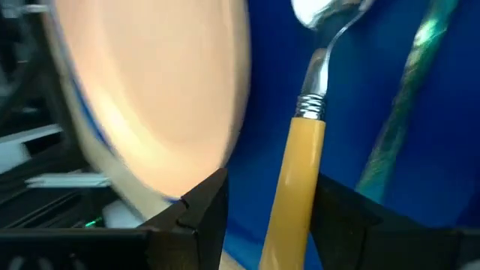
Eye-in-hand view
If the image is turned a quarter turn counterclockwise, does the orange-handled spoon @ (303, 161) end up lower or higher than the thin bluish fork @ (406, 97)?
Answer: lower
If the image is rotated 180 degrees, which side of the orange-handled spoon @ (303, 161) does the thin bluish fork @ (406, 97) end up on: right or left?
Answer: left
